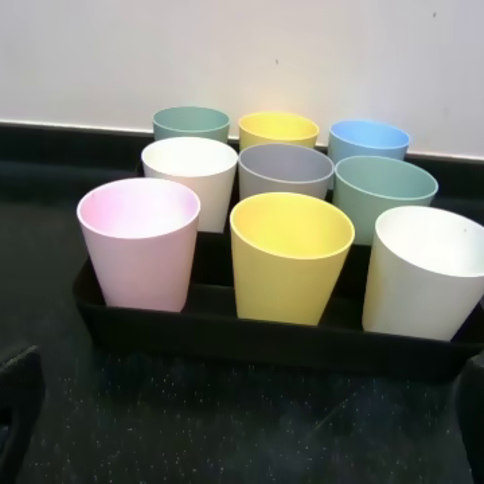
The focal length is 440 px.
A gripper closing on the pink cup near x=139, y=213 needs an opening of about 2.6 inches.
